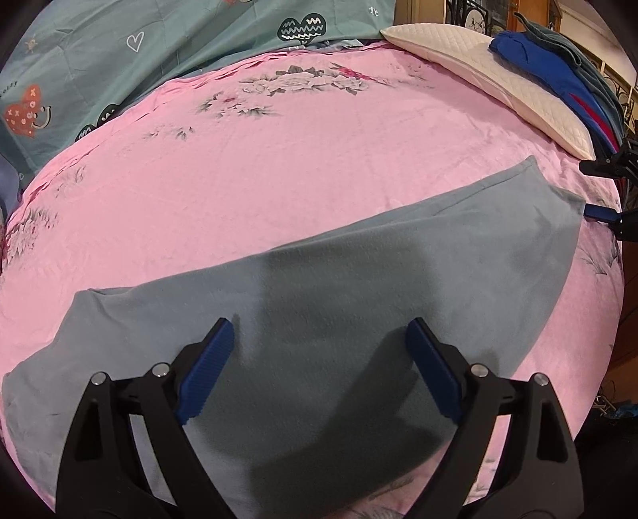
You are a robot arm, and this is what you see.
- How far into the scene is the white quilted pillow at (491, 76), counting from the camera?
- 12.9 in
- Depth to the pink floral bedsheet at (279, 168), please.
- 8.3 in
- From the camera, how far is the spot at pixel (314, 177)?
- 7.9 in
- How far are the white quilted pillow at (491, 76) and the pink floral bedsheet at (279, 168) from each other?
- 20.9 in
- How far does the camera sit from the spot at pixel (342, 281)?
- 5.2 in
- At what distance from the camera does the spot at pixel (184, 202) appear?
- 7.7 in
